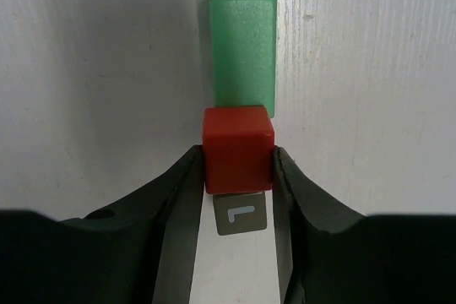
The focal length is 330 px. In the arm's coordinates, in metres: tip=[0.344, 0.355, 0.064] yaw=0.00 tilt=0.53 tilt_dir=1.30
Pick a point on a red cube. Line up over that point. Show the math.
Red cube: at (237, 133)
Spot straight below the gripper: (239, 153)
Offset right in the picture ≈ -0.002 m
Offset up in the picture ≈ 0.014 m
Picture right, in the arm's axes = (cos(yaw), sin(yaw)) = (cos(0.00), sin(0.00)) = (1.000, 0.000)
Picture up, in the arm's axes = (-sin(yaw), cos(yaw)) = (0.000, 1.000)
Move = offset right × picture right + offset up × picture up = -0.002 × (1.000, 0.000) + 0.014 × (0.000, 1.000) = (-0.002, 0.014) m
New position = tip + move = (0.344, 0.355) + (-0.002, 0.014) = (0.342, 0.369) m
Length of the move = √((-0.002)² + 0.014²) = 0.014 m
Lined up to begin with (within 0.02 m)? 0.014 < 0.02, so yes
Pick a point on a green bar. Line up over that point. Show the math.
Green bar: at (242, 18)
Spot straight below the gripper: (239, 153)
Offset right in the picture ≈ 0.003 m
Offset up in the picture ≈ 0.057 m
Picture right, in the arm's axes = (cos(yaw), sin(yaw)) = (cos(0.00), sin(0.00)) = (1.000, 0.000)
Picture up, in the arm's axes = (-sin(yaw), cos(yaw)) = (0.000, 1.000)
Move = offset right × picture right + offset up × picture up = 0.003 × (1.000, 0.000) + 0.057 × (0.000, 1.000) = (0.003, 0.057) m
New position = tip + move = (0.344, 0.355) + (0.003, 0.057) = (0.347, 0.412) m
Length of the move = √(0.003² + 0.057²) = 0.057 m
Lined up to begin with (within 0.02 m)? 0.057 ≥ 0.02, so no
